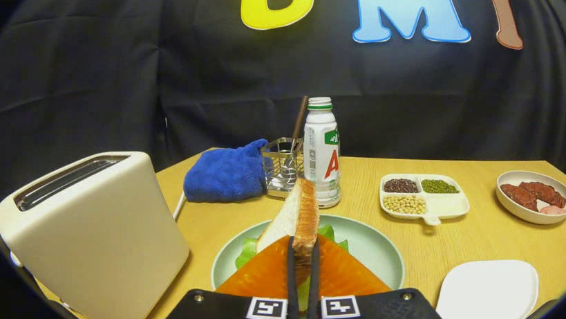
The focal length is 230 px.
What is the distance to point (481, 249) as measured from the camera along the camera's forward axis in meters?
0.192

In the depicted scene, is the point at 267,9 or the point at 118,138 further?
the point at 118,138

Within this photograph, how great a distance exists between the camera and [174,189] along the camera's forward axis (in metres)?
0.482

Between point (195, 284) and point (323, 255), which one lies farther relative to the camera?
point (195, 284)

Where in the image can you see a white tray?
(488, 295)

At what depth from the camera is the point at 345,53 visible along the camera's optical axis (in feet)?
1.865

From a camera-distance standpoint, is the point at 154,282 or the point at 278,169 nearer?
the point at 154,282

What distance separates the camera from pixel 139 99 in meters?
0.844

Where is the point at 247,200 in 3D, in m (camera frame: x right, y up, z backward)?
(-0.071, -0.092, -0.434)

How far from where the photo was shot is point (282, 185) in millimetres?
431

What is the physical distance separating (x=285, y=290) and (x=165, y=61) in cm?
112.3

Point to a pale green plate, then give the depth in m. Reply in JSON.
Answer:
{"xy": [371, 243], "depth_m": 0.245}

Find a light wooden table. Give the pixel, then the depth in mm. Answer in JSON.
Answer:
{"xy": [478, 237], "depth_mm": 217}

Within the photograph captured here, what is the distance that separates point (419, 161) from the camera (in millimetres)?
519

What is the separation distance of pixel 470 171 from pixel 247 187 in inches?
20.31

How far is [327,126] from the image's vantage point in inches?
13.43

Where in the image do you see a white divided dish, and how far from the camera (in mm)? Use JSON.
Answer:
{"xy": [424, 196], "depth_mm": 337}

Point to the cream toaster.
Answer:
(98, 237)

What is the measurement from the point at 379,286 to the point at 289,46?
72.6 cm

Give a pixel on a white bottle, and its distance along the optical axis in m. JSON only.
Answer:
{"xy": [321, 150], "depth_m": 0.352}

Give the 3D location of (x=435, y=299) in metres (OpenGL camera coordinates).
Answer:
(0.154, -0.177, -0.153)

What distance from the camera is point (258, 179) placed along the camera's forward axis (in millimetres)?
437

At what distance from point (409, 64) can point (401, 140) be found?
0.834 ft
